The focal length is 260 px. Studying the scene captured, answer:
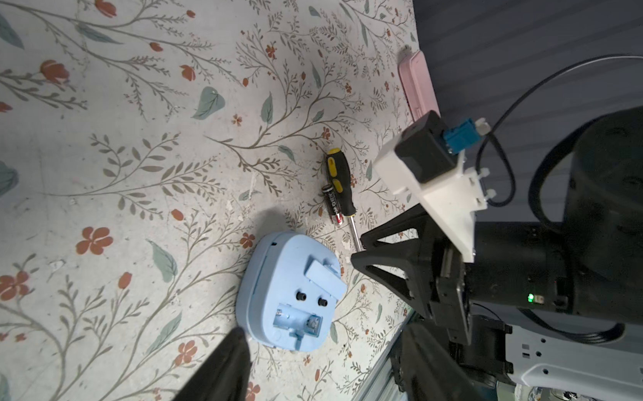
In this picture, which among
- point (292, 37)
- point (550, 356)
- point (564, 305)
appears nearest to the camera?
point (564, 305)

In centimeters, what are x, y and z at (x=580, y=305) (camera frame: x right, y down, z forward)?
(15.5, 5.9, 15.5)

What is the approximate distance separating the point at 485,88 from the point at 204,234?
2.096 ft

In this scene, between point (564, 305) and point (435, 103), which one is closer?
point (564, 305)

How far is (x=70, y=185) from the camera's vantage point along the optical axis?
148 millimetres

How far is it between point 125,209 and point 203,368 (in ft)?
0.45

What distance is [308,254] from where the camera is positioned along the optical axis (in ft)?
0.76

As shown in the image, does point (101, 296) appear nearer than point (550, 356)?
Yes

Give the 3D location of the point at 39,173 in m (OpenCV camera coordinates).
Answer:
(-0.152, -0.014, 0.139)

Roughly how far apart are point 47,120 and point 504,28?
0.71 m

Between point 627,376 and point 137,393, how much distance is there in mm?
473

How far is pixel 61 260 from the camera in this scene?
0.14m

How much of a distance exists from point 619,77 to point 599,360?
44.4 centimetres

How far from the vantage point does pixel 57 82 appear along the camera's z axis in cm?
14.6

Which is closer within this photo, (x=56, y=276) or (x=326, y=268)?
(x=56, y=276)

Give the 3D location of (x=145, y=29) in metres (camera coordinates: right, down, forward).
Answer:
(-0.124, -0.113, 0.179)

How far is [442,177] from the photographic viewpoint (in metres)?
0.16

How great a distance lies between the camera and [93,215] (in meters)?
0.15

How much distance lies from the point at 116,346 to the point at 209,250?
75 millimetres

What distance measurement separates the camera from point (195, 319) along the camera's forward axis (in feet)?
0.64

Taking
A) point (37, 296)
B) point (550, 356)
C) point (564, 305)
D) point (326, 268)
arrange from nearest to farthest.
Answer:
point (37, 296) < point (564, 305) < point (326, 268) < point (550, 356)

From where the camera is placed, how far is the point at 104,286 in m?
0.16

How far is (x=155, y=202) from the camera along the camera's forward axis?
7.06 inches
